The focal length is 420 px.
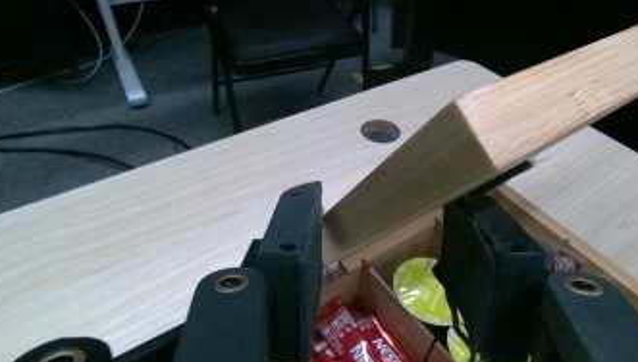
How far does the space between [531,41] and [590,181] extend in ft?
2.803

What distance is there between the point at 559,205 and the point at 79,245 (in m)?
0.469

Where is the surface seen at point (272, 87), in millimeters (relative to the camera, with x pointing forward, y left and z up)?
(1803, 192, 393)

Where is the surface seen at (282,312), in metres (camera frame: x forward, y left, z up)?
(0.078, 0.007, -0.025)

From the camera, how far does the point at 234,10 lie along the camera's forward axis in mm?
1294

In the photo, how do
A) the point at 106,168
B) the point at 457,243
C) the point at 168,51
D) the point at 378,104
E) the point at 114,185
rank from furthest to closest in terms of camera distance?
the point at 168,51
the point at 106,168
the point at 378,104
the point at 114,185
the point at 457,243

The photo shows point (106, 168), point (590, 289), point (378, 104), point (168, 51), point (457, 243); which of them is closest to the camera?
point (590, 289)

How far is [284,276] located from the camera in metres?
0.076

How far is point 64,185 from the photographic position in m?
1.345

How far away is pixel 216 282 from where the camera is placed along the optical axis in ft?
0.232

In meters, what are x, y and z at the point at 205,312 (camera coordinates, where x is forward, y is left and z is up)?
(0.063, 0.017, -0.020)

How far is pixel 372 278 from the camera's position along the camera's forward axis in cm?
27.4

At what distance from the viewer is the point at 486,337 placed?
3.00 inches

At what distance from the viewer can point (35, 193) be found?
1320 mm

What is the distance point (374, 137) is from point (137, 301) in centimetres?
31.2

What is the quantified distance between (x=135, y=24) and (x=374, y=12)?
3.795ft

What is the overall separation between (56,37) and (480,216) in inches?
71.01

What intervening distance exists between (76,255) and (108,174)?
3.659 ft

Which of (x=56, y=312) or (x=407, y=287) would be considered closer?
(x=407, y=287)

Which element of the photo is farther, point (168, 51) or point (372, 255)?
point (168, 51)

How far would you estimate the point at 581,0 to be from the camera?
38.71 inches

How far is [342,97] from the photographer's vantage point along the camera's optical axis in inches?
68.80

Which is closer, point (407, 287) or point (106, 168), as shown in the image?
point (407, 287)
